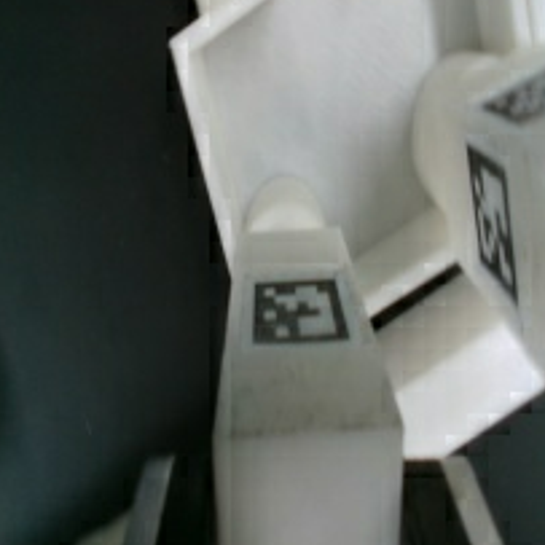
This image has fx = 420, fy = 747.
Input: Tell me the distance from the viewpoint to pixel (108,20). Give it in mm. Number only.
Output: 150
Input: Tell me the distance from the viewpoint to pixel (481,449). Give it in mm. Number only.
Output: 180
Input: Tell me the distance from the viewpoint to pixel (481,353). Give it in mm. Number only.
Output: 141
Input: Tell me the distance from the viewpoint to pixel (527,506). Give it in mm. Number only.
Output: 185
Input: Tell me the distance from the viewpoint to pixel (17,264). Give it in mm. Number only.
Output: 166
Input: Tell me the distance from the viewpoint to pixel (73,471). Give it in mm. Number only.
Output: 182
